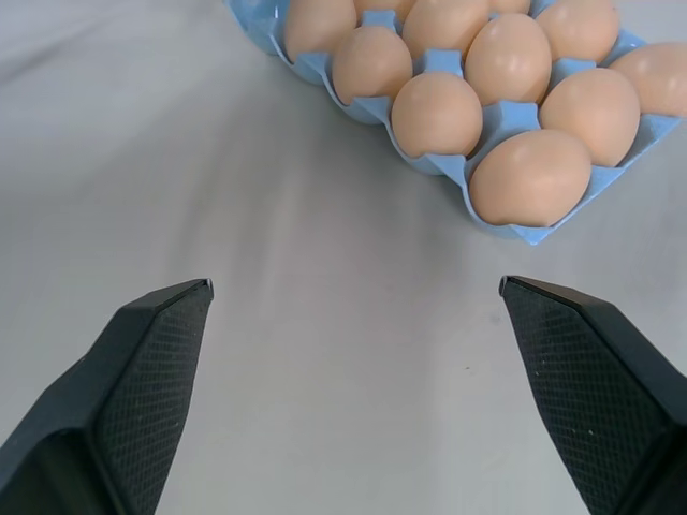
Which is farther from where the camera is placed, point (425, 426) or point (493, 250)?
point (493, 250)

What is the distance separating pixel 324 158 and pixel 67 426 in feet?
0.608

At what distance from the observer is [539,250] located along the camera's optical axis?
0.625 ft

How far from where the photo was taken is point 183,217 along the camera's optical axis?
205 mm

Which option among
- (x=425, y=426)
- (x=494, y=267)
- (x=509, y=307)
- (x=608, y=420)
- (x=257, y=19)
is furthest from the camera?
(x=257, y=19)

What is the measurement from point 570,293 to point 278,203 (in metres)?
0.149

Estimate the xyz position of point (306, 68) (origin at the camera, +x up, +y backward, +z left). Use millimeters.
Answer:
(100, -222, 17)

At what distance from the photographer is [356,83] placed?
0.661ft

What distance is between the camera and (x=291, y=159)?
0.223m

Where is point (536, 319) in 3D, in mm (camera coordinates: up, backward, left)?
(-13, -87, -41)

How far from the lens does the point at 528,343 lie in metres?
0.090

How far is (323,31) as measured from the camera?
22.2 centimetres

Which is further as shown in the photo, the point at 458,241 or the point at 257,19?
the point at 257,19

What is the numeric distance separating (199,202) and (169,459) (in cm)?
15.4

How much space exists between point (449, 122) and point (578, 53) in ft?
0.296

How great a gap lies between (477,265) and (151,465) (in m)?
0.153

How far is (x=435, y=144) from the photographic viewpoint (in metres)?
0.186

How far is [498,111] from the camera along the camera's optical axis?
194 mm

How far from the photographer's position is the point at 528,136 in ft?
0.579

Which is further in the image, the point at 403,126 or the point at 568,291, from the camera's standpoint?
the point at 403,126

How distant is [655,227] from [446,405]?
0.135 m

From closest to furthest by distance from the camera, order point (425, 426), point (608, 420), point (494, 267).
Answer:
point (608, 420), point (425, 426), point (494, 267)

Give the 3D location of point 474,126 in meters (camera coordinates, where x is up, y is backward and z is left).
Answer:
(0.058, -0.186, -0.060)
